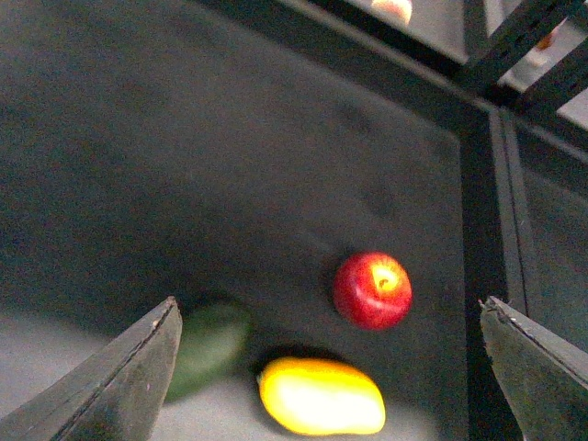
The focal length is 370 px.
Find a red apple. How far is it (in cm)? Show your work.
Location: (372, 289)
Opposite edges: (333, 291), (412, 291)
Size in pixels = 412 - 333 = 79 px
Physical size ≈ 8.7 cm
Depth = focal length × physical size / size in pixels = 370 × 8.7 / 79 = 40.7 cm
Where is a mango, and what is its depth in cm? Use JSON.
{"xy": [321, 398], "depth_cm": 32.3}
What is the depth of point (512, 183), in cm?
57.2
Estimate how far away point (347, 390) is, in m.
0.338
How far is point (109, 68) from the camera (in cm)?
46.0
